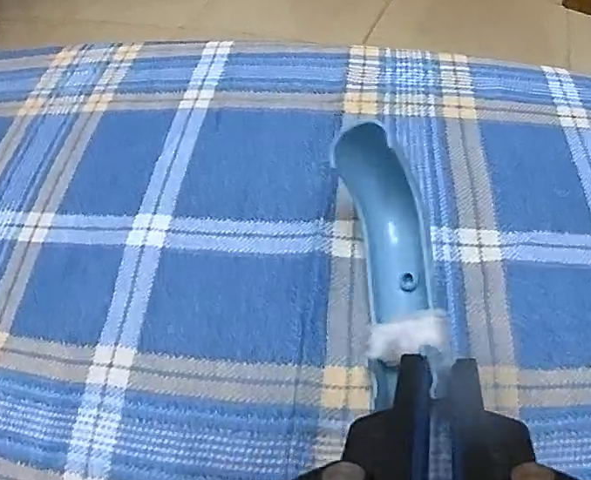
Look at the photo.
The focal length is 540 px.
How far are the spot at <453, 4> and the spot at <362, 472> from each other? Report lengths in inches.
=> About 58 inches.
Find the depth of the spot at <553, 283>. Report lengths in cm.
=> About 14 centimetres.
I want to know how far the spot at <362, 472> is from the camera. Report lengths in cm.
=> About 8 centimetres.
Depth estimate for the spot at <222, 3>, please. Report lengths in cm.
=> About 141 centimetres.
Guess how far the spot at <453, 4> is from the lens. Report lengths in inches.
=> About 52 inches.
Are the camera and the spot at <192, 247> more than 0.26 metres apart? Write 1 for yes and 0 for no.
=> 0
